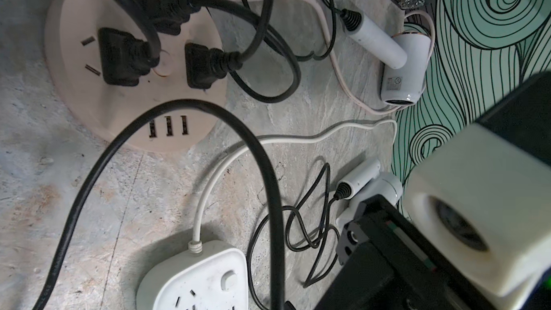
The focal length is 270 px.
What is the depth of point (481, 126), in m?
0.07
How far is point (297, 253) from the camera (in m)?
0.39
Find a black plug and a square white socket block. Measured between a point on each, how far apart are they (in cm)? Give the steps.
Black plug: pixel (128, 61), depth: about 13.8 cm
Square white socket block: pixel (193, 292), depth: about 22.1 cm
Offset in the image plane: about 14.1 cm
Depth offset = 22.1 - 13.8 = 8.3 cm
Total distance = sqrt(offset in the image plane^2 + depth offset^2) = sqrt(14.1^2 + 8.3^2) = 16.4 cm
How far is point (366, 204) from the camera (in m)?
0.15
